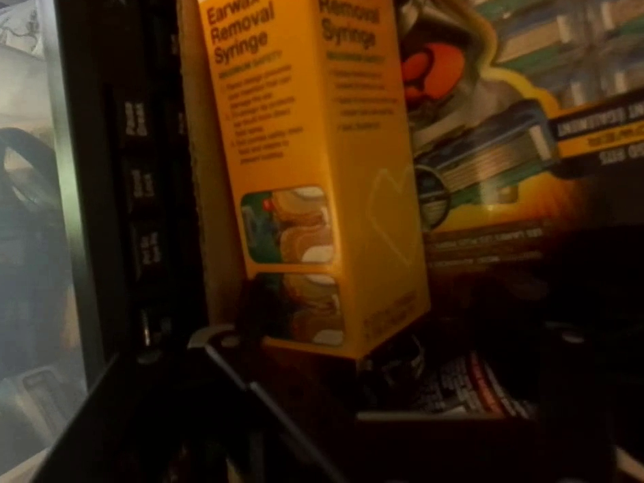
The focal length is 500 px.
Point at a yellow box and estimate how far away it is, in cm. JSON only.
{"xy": [303, 50], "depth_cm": 13.0}
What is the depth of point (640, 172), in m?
0.13
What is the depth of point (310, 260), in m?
0.14
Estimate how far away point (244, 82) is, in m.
0.14
